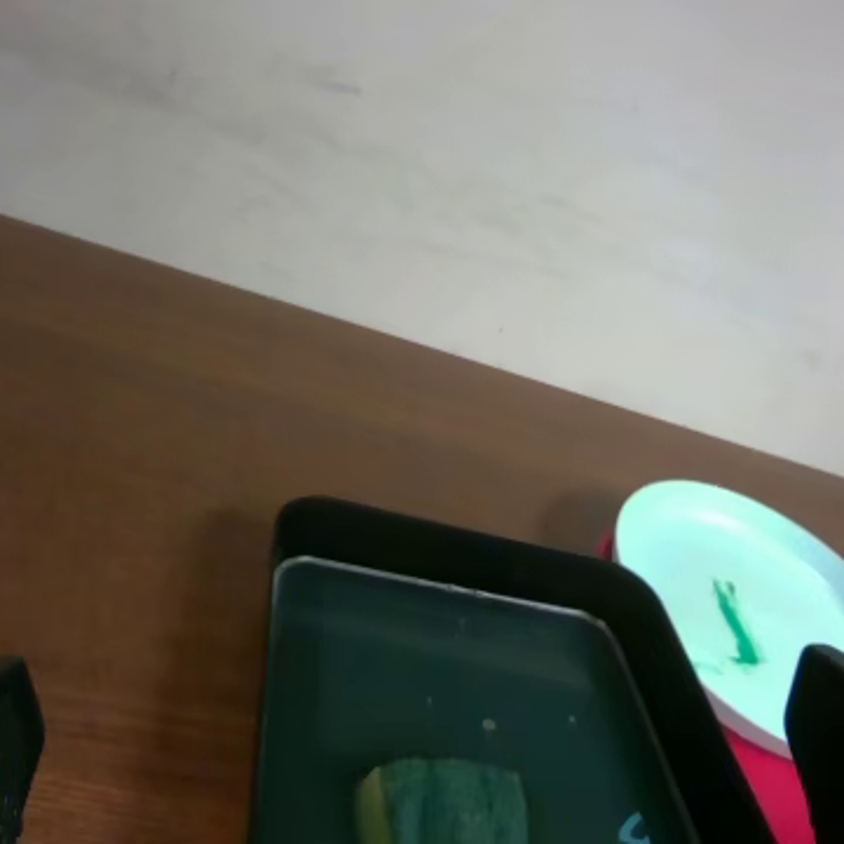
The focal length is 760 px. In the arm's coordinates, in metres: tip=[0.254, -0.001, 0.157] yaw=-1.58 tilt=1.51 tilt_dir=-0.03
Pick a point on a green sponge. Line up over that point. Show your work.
Green sponge: at (430, 800)
Going straight down, the gripper lands: below the image
Offset right in the image ≈ 0.058 m
Offset up in the image ≈ 0.095 m
Image right, in the arm's axes = (cos(yaw), sin(yaw)) = (cos(-1.58), sin(-1.58)) = (-0.009, -1.000)
Image up, in the arm's axes = (-sin(yaw), cos(yaw)) = (1.000, -0.009)
Move = offset right × image right + offset up × image up = 0.058 × (-0.009, -1.000) + 0.095 × (1.000, -0.009) = (0.094, -0.059) m
New position = tip + move = (0.254, -0.001) + (0.094, -0.059) = (0.348, -0.060) m
Length of the move = √(0.094² + (-0.059)²) = 0.111 m
Lined up before the move (within 0.02 m)? 0.111 ≥ 0.02, so no
